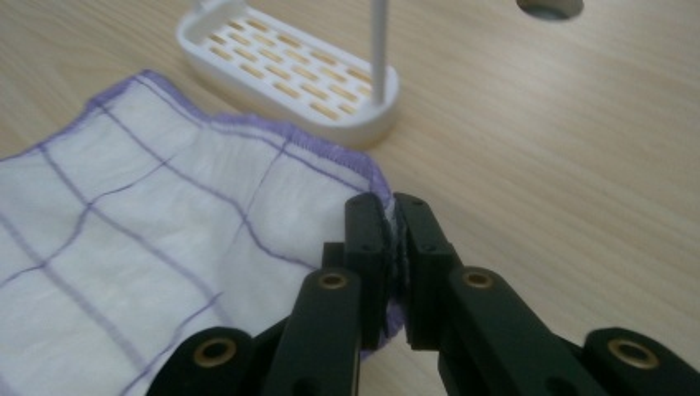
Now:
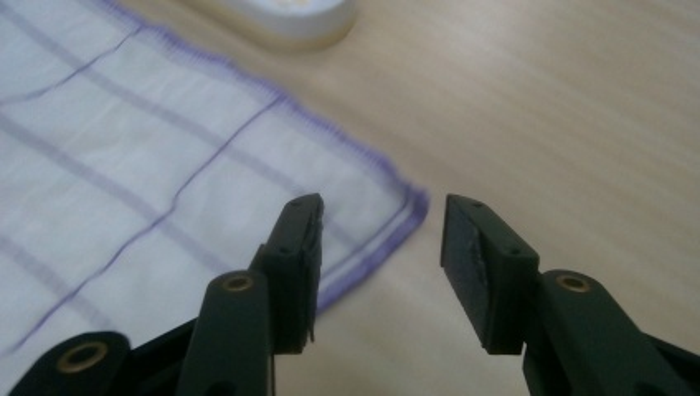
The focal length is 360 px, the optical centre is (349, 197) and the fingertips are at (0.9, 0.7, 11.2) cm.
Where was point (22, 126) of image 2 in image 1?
[111, 218]
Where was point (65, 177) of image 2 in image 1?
[147, 259]
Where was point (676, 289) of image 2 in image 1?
out of view
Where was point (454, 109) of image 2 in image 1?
[493, 209]
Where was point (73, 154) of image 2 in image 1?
[151, 240]
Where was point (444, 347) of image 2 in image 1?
out of view
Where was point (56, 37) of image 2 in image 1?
[151, 142]
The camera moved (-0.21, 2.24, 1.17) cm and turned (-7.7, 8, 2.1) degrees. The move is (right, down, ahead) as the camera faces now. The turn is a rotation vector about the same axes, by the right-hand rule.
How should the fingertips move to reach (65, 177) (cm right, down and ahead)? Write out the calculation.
Same point in image 1: (147, 259)
Lens distortion: small
Corrected for the turn = (147, 259) rotated by (7.7, -8, -2.1) degrees = (81, 222)
Disparity in y = 222 - 177 = 45 px
Pixels from centre = 222 - 197 = 25 px
Depth = (focal length * move down - pixels from centre * move ahead) / disparity = (360 * 2.24 - 25 * 1.17) / 45 = (806.4 - 29.25) / 45 = 777.15 / 45 = 17.3 cm
Right of the camera ~ -13.8 cm
Down from the camera ~ -1.0 cm
From the fingertips = (right, down, depth) - fingertips = (-13.8, -1.0, 17.3) - (0.9, 0.7, 11.2) = (-14.7, -1.7, 6.1) cm
If I closed now, would that point be between the fingertips? no
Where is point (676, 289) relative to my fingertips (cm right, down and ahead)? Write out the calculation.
Same point in image 1: out of view, so can't triangulate
Estimated depth ~ 16.3 cm
Right of the camera = (x - centre x) * depth / focal length = (676 - 349) * 16.3 / 360 = 14.8 cm
Down from the camera = (y - centre y) * depth / focal length = (289 - 197) * 16.3 / 360 = 4.2 cm
From the fingertips = (right, down, depth) - fingertips = (14.8, 4.2, 16.3) - (0.9, 0.7, 11.2) = (13.9, 3.5, 5.1) cm
If I closed now, would that point be between the fingertips? no
